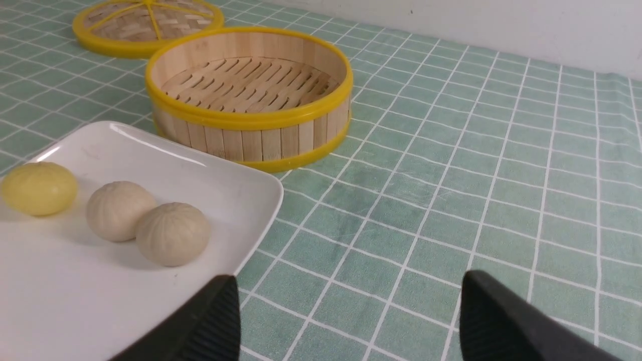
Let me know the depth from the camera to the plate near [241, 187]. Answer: The depth is 0.423 m.
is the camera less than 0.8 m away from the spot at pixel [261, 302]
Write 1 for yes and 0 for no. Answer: 1
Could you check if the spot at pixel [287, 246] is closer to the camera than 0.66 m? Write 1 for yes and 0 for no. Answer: 1
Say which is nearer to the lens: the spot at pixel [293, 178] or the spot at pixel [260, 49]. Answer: the spot at pixel [293, 178]
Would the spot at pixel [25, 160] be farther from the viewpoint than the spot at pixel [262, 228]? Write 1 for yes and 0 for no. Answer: 1
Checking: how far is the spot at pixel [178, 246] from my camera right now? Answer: I'd say 0.338 m.
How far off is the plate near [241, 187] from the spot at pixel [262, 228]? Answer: Estimated: 0.068 m.
